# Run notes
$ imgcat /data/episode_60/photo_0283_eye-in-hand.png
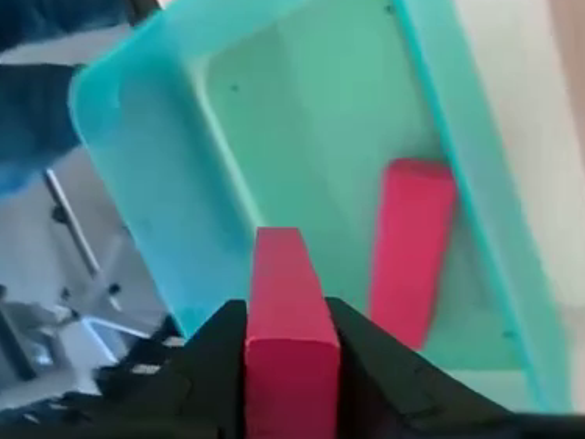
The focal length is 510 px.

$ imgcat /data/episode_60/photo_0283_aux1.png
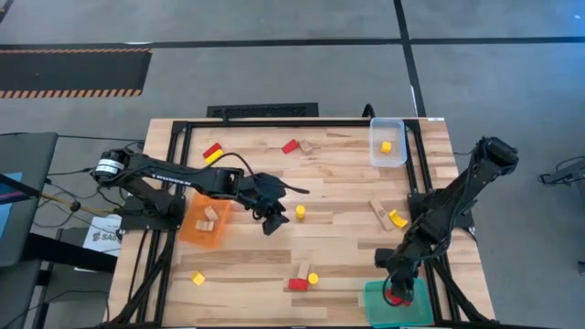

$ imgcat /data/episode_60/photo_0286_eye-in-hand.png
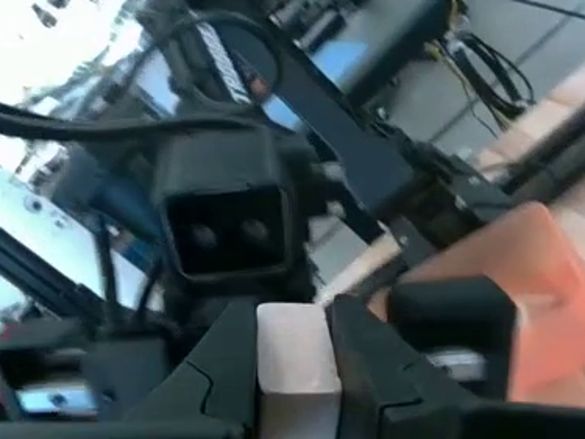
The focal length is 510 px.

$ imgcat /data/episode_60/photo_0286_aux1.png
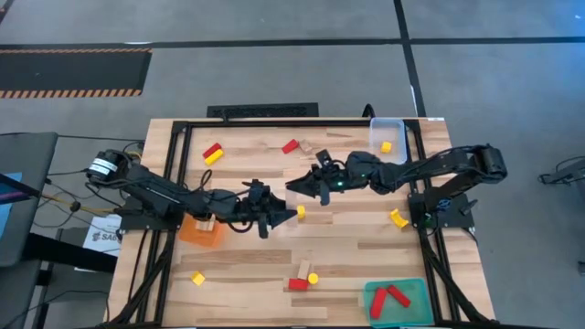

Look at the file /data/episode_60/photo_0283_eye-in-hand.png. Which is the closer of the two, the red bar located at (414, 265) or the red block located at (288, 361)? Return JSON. {"answer": "red block"}
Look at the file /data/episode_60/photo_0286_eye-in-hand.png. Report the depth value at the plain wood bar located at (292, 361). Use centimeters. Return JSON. {"answer_cm": 8.5}
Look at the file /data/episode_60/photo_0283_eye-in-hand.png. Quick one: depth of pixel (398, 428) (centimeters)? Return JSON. {"answer_cm": 6.5}
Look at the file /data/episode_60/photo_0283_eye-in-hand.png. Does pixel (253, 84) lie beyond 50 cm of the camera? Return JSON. {"answer": false}
